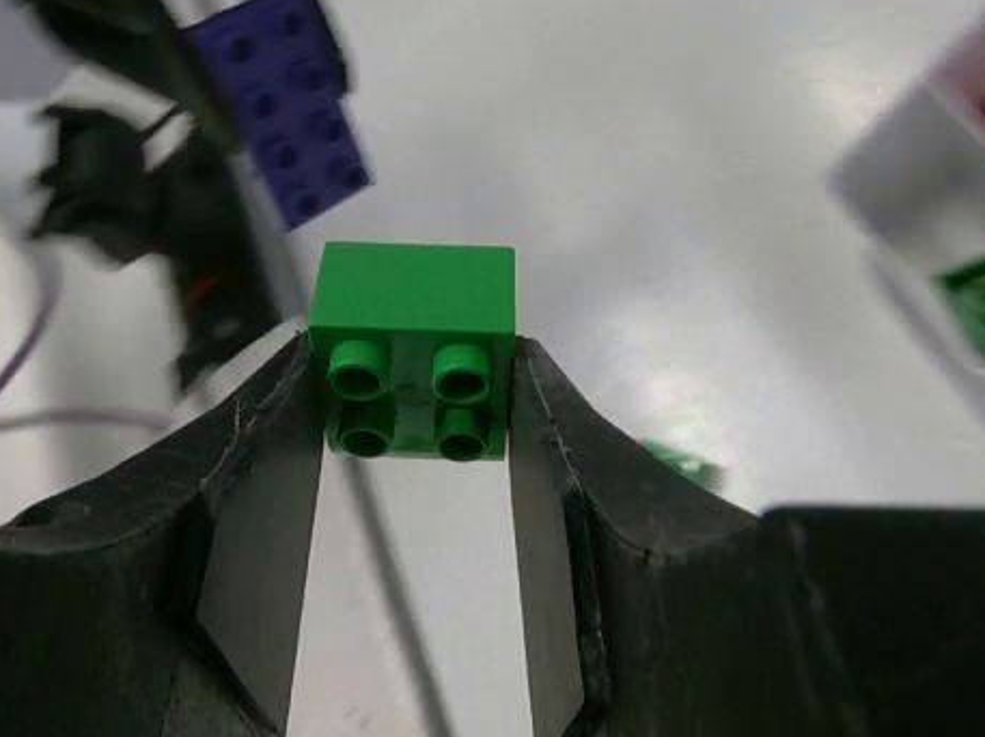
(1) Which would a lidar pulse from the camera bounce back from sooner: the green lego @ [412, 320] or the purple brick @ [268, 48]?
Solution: The green lego.
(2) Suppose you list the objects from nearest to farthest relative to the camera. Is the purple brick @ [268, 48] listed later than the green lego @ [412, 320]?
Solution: Yes.
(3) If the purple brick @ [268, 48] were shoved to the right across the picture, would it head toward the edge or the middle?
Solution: The middle.
